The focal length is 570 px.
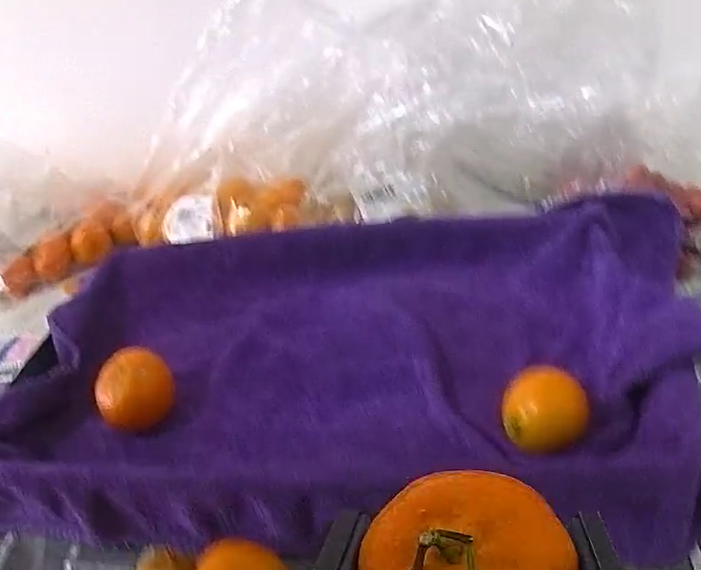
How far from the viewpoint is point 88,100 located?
52.4cm

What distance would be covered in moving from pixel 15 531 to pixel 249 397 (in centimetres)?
14.0

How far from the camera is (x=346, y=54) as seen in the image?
424 mm

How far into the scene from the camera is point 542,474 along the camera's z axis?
0.17 m

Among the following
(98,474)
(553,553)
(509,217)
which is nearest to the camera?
(553,553)

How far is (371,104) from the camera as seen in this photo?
40.9 cm

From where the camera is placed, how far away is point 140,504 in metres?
0.20

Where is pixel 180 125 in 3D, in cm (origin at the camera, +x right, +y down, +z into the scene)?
(-14.6, -13.6, 44.9)

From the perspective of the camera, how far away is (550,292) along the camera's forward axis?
30.2 cm

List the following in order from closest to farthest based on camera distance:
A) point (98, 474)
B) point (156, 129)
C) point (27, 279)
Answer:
point (98, 474) < point (27, 279) < point (156, 129)

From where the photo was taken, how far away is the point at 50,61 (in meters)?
0.51

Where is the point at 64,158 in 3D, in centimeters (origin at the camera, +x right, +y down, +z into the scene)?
(-31.7, -14.7, 55.6)

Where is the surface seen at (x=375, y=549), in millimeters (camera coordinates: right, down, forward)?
(3, 46, 91)

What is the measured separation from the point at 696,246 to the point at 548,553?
310 mm

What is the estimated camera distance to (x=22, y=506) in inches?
8.30

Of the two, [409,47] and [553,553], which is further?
[409,47]

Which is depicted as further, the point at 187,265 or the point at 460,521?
the point at 187,265

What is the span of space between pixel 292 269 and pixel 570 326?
176mm

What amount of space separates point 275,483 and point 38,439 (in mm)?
164

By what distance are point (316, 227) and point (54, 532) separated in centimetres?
23.5

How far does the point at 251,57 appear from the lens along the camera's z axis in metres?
0.42

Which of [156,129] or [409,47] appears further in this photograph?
[156,129]

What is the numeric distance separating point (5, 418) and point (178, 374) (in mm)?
102
